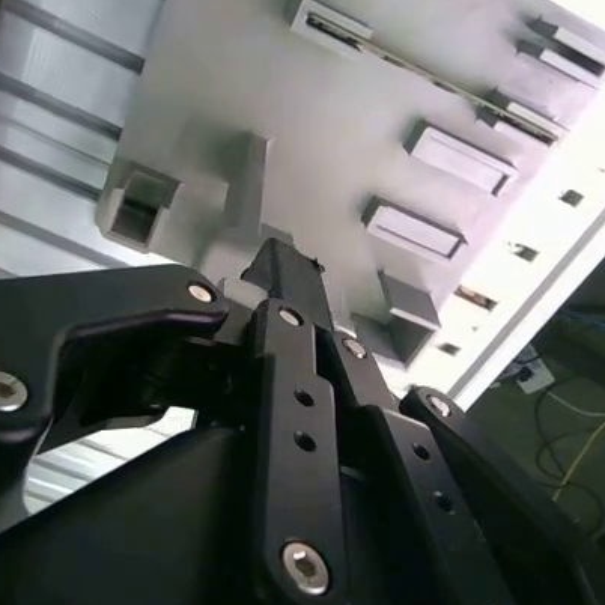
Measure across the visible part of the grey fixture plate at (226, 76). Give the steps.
Actual size ≈ 21.5 cm
Opposite edges: (151, 50), (532, 177)
Apparent size = √((532 - 151)² + (177 - 50)²) = 402 px
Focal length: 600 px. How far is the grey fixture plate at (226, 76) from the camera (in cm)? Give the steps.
Depth = focal length × actual size / apparent size = 600 × 21.5 / 402 = 32.1 cm
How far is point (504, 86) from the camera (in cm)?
30.1
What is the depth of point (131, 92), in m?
0.317
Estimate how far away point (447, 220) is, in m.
0.341
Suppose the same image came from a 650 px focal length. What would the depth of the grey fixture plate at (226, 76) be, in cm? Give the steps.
Depth = focal length × actual size / apparent size = 650 × 21.5 / 402 = 34.8 cm
